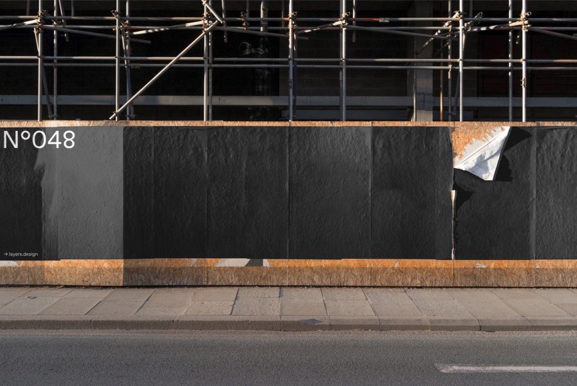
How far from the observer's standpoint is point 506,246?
32.9 ft

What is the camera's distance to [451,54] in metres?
13.5

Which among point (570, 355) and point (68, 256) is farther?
point (68, 256)

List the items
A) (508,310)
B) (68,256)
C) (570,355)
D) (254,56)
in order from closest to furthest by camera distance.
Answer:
(570,355) < (508,310) < (68,256) < (254,56)

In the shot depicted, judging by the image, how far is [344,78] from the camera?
10266 mm

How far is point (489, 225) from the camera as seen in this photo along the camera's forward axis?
10.0 m

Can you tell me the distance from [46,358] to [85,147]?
4318 millimetres

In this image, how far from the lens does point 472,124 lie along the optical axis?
10.0 meters

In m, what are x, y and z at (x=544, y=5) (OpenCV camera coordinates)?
(5.47, -4.01, 13.28)

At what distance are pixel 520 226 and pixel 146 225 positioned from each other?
605 centimetres

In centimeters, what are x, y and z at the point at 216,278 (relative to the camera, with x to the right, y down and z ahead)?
(-116, 138, 1005)

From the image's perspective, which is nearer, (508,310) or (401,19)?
(508,310)

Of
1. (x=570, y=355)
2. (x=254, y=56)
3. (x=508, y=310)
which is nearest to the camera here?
(x=570, y=355)

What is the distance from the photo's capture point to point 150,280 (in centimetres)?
1002

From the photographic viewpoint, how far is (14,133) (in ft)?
33.3

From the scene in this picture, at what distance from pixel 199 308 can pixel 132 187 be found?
8.51 feet

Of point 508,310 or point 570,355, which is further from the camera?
point 508,310

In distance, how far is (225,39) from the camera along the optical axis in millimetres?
11578

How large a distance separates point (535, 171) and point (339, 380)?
19.1 ft

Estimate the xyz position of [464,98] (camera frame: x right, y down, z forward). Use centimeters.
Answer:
(386, -208, 1362)

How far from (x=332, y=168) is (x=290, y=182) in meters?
0.71

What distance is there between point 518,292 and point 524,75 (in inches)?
140

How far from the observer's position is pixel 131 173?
10.1 m
